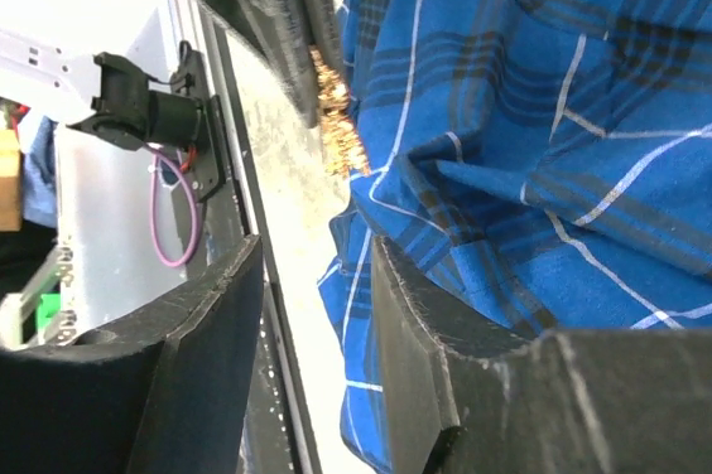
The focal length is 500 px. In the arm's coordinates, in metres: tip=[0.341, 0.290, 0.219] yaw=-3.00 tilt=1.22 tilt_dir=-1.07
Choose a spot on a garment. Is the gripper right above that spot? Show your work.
Garment: at (538, 80)
Spot straight below the gripper: (443, 256)
Gap right in the image ≈ 0.013 m
Gap up in the image ≈ 0.096 m
Image right, in the arm's axes = (cos(yaw), sin(yaw)) = (cos(-3.00), sin(-3.00)) = (-0.990, -0.141)
Image up, in the arm's axes = (-sin(yaw), cos(yaw)) = (0.141, -0.990)
Move = gap right · image right + gap up · image up = 0.013 · (-0.990, -0.141) + 0.096 · (0.141, -0.990) = (0.001, -0.097) m
New position = tip + move = (0.341, 0.290) + (0.001, -0.097) = (0.342, 0.193) m
Length of the move = √(0.001² + (-0.097)²) = 0.097 m
Lined up (within 0.02 m)? 0.097 ≥ 0.02, so no
